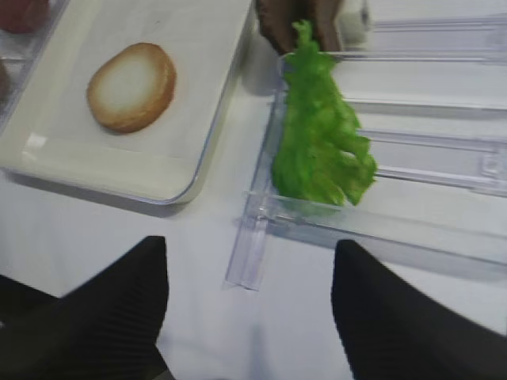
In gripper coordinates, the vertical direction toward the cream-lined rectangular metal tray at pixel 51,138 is down.
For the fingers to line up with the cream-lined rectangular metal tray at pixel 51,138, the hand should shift 216 millimetres left.
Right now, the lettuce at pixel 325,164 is 136 millimetres from the gripper tips.
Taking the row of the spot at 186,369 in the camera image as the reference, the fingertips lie above it.
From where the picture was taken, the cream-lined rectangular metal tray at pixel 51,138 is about 417 millimetres away.
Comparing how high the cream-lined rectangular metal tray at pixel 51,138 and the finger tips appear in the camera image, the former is higher.
